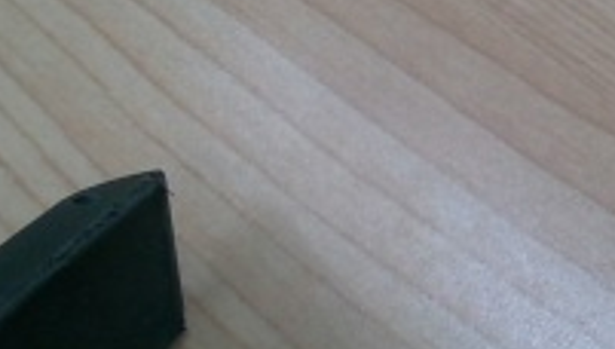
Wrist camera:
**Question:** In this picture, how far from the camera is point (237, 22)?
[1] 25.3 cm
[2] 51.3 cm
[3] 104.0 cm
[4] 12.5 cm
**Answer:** [4]

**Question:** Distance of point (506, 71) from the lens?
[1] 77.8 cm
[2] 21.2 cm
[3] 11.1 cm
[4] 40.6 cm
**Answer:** [3]

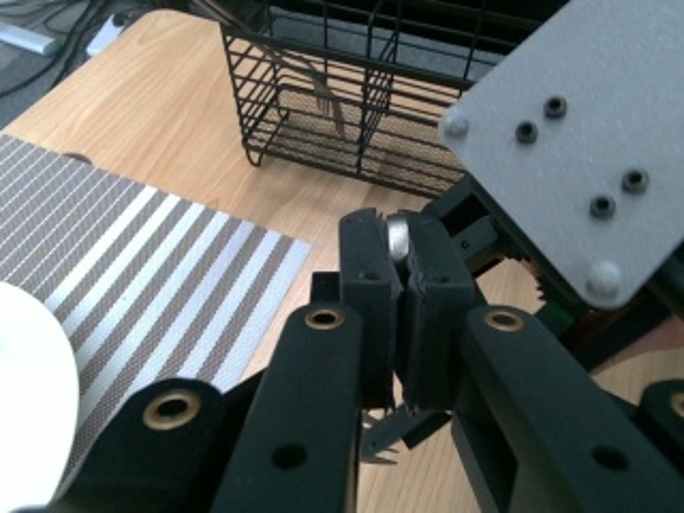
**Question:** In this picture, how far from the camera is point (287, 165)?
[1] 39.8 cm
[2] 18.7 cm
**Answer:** [1]

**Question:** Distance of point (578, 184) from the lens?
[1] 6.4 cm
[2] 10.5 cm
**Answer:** [2]

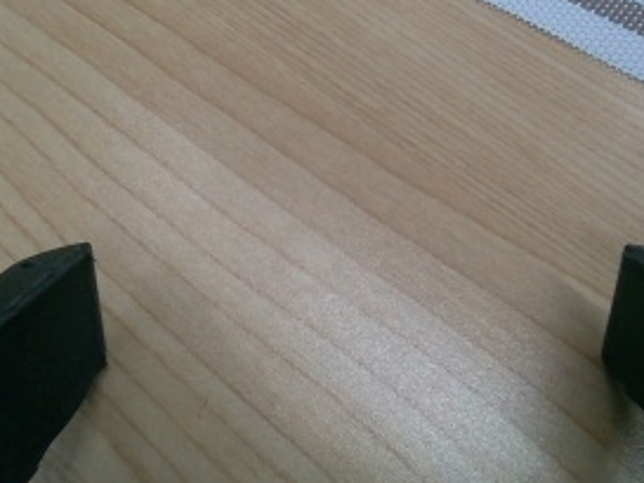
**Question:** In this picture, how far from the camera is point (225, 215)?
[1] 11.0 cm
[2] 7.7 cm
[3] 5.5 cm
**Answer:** [1]

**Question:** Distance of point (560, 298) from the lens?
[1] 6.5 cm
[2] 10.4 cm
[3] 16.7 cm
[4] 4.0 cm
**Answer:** [2]

